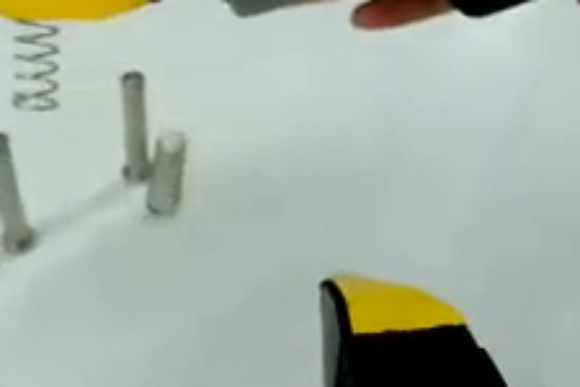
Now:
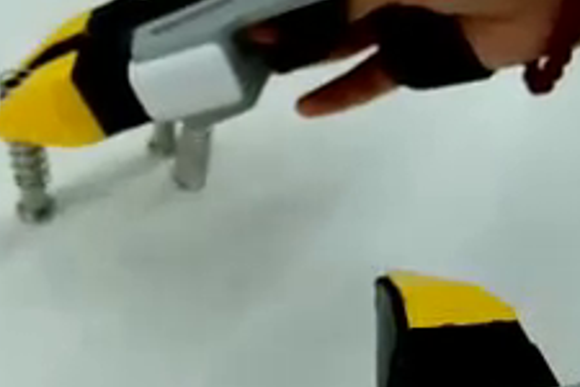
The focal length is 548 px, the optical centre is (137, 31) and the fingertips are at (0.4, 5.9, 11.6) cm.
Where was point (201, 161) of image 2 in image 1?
[174, 185]
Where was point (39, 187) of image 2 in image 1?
[20, 219]
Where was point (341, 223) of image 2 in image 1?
[318, 236]
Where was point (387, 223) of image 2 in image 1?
[367, 232]
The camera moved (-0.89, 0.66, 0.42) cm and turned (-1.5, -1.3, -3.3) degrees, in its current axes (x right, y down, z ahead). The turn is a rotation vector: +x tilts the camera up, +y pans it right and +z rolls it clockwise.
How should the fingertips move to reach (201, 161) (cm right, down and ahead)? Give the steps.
In image 1: (174, 185)
Lens distortion: too large to triangulate
Depth ≈ 24.7 cm
Right of the camera ≈ 3.0 cm
Down from the camera ≈ 6.0 cm
From the fingertips = (right, down, depth) − fingertips = (3.0, 6.0, 24.7) − (0.4, 5.9, 11.6) = (2.6, 0.1, 13.1) cm
Would the fingertips close on that exact spot? no
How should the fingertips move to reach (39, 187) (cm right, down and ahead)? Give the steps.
In image 1: (20, 219)
Lens distortion: too large to triangulate
Depth ≈ 21.9 cm
Right of the camera ≈ -4.0 cm
Down from the camera ≈ 6.5 cm
From the fingertips = (right, down, depth) − fingertips = (-4.0, 6.5, 21.9) − (0.4, 5.9, 11.6) = (-4.4, 0.6, 10.3) cm
Would the fingertips close on that exact spot? no
